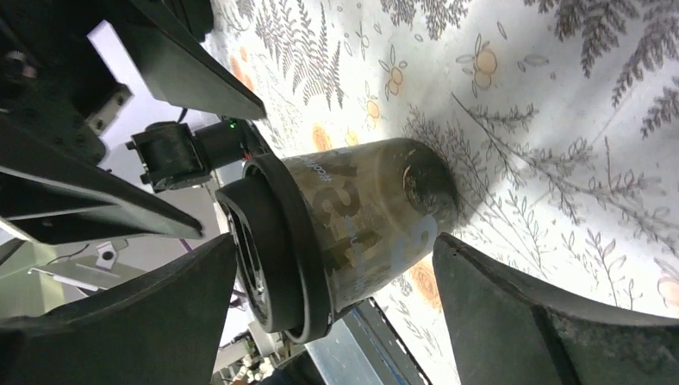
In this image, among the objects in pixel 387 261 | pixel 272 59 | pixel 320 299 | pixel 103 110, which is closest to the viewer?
pixel 320 299

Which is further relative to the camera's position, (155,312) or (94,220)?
(94,220)

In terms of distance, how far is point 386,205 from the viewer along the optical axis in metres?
0.17

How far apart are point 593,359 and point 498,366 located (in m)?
0.04

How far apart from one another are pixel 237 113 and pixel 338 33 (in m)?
0.09

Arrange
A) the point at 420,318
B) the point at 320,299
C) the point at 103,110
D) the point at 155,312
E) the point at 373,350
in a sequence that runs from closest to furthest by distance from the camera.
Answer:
the point at 155,312
the point at 320,299
the point at 103,110
the point at 420,318
the point at 373,350

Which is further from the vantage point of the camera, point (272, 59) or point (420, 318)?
point (272, 59)

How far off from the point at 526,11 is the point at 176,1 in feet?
1.41

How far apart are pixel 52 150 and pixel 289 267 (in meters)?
0.10

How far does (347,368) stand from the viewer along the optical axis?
1.898 ft

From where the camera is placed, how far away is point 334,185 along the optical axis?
0.529 ft

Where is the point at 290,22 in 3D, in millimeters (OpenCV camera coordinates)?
(-38, -133, 292)

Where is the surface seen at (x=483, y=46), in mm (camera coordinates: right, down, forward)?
(59, -59, 152)

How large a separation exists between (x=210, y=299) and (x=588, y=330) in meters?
0.10

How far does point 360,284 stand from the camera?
0.529 ft

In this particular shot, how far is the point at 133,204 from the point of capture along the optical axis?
148 mm

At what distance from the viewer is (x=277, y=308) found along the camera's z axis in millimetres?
149

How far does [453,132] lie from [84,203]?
170mm

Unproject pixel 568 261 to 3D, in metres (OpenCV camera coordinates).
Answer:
(0.097, 0.029, 0.157)

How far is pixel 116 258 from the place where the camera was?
93.1 centimetres

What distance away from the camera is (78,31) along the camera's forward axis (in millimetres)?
175

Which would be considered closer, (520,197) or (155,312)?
(155,312)

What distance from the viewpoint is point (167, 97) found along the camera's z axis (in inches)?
8.48
